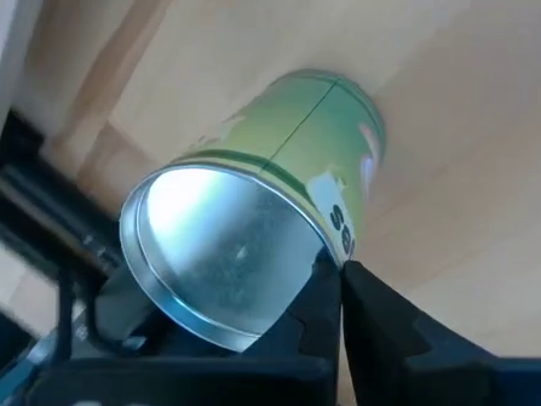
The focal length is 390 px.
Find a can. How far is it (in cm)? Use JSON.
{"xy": [235, 215], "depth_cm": 12.6}
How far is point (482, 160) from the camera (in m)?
0.18
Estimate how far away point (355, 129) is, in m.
0.15
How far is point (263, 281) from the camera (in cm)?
13.1
